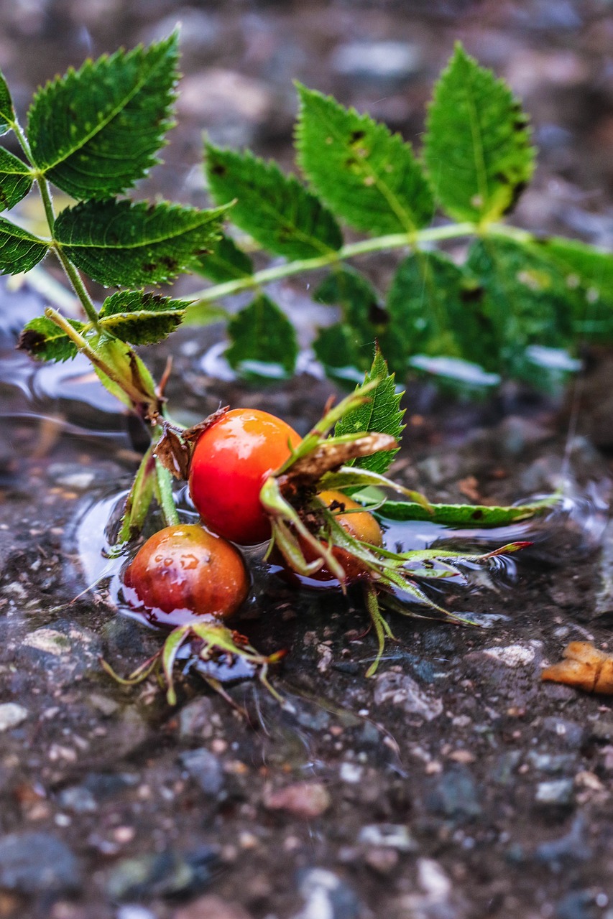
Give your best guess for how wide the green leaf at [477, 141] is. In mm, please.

17 mm

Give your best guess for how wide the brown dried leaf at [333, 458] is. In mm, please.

3 mm

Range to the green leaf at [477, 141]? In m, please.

0.206 m

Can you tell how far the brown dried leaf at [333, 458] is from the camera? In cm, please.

13.8 cm

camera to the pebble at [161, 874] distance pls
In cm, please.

12.9 cm

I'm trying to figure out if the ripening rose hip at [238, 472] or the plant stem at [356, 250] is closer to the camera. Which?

the ripening rose hip

